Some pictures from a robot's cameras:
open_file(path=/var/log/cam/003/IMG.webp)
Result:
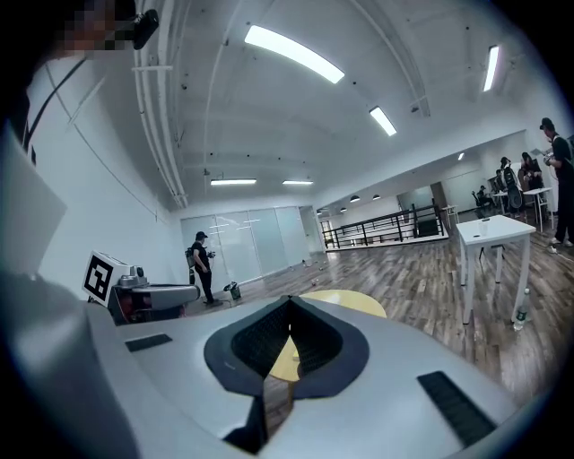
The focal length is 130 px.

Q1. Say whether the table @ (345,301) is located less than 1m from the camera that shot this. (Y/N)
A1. Y

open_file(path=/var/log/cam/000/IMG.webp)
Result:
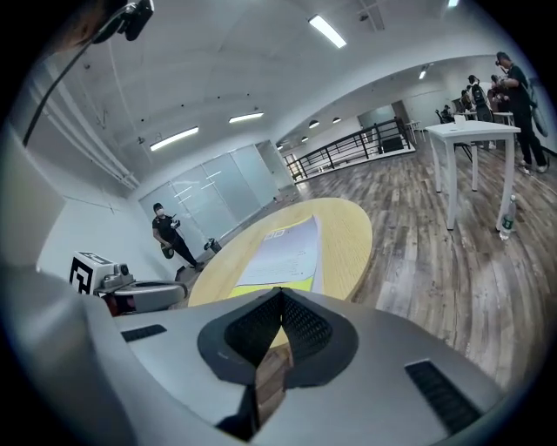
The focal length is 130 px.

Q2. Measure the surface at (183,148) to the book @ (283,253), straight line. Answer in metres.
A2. approximately 4.76m

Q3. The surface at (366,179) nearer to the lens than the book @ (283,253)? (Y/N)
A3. N

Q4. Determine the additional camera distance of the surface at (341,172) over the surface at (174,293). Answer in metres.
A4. approximately 3.67m

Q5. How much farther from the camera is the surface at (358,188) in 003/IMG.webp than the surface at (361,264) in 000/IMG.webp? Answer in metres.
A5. 4.32m

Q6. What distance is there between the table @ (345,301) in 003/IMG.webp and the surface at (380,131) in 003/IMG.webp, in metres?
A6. approximately 4.93m

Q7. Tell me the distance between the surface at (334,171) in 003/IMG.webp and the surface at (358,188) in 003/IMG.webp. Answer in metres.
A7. approximately 1.22m

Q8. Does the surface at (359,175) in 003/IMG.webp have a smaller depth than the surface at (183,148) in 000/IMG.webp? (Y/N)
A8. N

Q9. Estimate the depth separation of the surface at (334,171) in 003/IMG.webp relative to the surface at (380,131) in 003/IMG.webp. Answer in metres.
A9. approximately 1.93m

